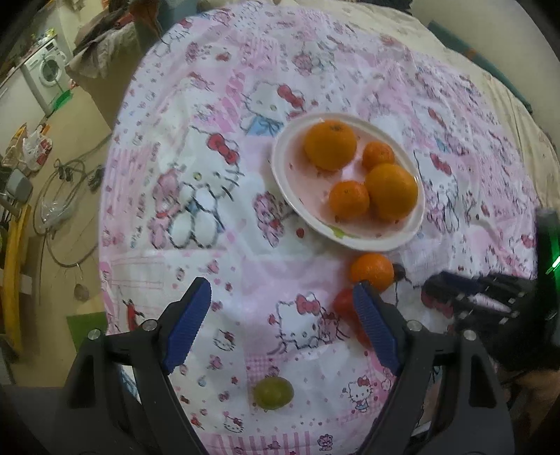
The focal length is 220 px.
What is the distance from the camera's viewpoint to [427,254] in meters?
0.22

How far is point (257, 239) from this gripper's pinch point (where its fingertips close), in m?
0.07

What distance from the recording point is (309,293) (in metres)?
0.19

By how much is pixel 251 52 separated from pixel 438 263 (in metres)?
0.47

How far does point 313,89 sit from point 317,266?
0.28 meters

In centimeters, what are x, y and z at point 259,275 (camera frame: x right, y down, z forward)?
(-1.9, 4.5, 18.6)

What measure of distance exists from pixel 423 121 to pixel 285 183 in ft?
1.09

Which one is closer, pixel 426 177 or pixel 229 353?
pixel 229 353

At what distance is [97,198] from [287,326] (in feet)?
3.30

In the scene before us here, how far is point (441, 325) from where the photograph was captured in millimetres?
173

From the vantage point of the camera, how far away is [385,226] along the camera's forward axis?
22.4 centimetres

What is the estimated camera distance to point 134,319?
0.16 meters

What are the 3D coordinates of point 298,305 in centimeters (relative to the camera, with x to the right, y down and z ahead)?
(1.5, 7.2, 18.3)

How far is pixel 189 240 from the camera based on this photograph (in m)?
0.18

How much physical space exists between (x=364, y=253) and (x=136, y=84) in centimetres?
40.1

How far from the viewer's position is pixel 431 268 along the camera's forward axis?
211mm

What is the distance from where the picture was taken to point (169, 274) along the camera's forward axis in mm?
166

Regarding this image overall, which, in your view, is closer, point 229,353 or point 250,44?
point 229,353

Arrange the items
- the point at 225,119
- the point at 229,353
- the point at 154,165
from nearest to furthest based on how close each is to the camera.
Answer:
the point at 229,353, the point at 154,165, the point at 225,119

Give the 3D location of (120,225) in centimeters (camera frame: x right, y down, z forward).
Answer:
(-19.4, 0.1, 20.9)

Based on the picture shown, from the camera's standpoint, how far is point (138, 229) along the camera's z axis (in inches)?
7.42

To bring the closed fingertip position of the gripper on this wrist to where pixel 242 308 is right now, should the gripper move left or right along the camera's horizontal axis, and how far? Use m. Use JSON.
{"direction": "left", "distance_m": 0.032}

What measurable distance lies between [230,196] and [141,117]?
0.22m

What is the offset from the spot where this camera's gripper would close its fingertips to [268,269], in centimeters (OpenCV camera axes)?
(-1.1, 0.6, 6.0)

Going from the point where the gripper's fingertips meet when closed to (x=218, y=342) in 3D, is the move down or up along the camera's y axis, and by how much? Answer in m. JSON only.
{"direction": "down", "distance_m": 0.061}

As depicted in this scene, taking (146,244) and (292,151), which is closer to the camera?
(146,244)

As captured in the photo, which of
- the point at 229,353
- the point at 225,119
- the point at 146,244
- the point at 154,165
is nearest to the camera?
the point at 229,353
